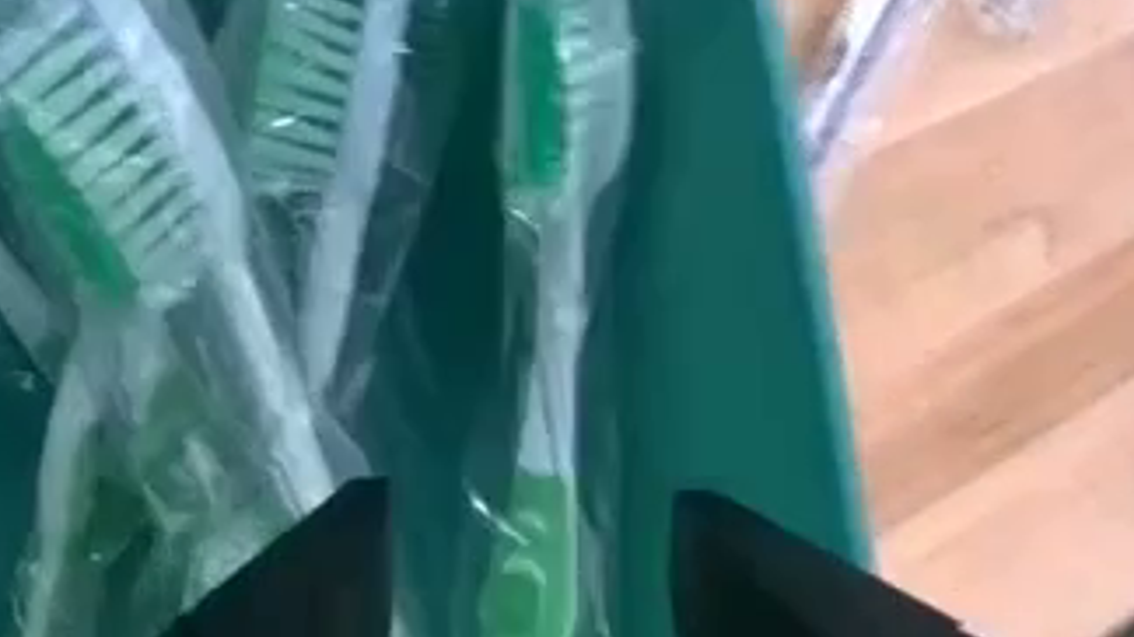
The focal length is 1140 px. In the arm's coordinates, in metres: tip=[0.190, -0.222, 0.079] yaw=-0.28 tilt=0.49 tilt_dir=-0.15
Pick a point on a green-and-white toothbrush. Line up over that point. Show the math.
Green-and-white toothbrush: pixel (113, 145)
Spot straight below the gripper: (276, 339)
Error right in the picture ≈ -0.034 m
Error up in the picture ≈ 0.037 m
Picture right, in the arm's axes = (cos(yaw), sin(yaw)) = (cos(-0.28), sin(-0.28)) = (0.961, -0.276)
Picture up, in the arm's axes = (-sin(yaw), cos(yaw)) = (0.276, 0.961)
Move = error right × picture right + error up × picture up = -0.034 × (0.961, -0.276) + 0.037 × (0.276, 0.961) = (-0.022, 0.045) m
Goal = tip + move = (0.190, -0.222) + (-0.022, 0.045) = (0.168, -0.177) m
Length of the move = √((-0.022)² + 0.045²) = 0.050 m
Lined up to begin with (within 0.02 m)? 0.050 ≥ 0.02, so no
